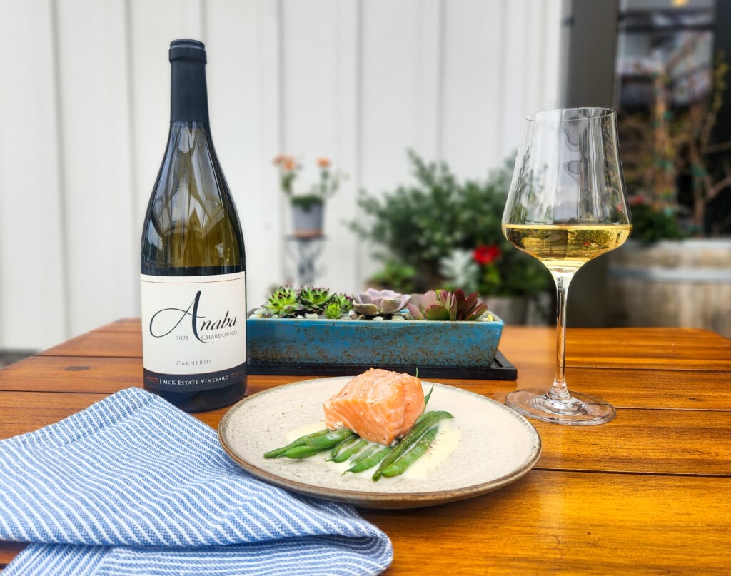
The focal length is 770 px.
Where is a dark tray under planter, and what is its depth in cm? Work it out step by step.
Location: (377, 346)
Edge pixels: (248, 344), (514, 366)
Size in the image = √((514 − 248)² + (366 − 344)²) = 267 px
True size ≈ 24.6 cm
Distance = focal length × true size / size in the image = 770 × 24.6 / 267 = 70.9 cm
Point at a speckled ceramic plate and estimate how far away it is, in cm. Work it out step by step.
Location: (449, 482)
Edge pixels: (218, 437), (539, 455)
Size in the image = √((539 − 218)² + (455 − 437)²) = 322 px
True size ≈ 20.8 cm
Distance = focal length × true size / size in the image = 770 × 20.8 / 322 = 49.7 cm
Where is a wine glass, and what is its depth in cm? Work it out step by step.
Location: (566, 228)
Edge pixels: (559, 423), (570, 110)
Size in the image = √((570 − 559)² + (423 − 110)²) = 313 px
True size ≈ 24.7 cm
Distance = focal length × true size / size in the image = 770 × 24.7 / 313 = 60.8 cm
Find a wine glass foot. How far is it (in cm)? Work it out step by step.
Location: (562, 408)
Edge pixels: (505, 401), (616, 415)
Size in the image = √((616 − 505)² + (415 − 401)²) = 112 px
True size ≈ 9.1 cm
Distance = focal length × true size / size in the image = 770 × 9.1 / 112 = 62.6 cm
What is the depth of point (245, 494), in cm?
43.7
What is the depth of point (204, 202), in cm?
66.7
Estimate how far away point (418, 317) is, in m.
0.705
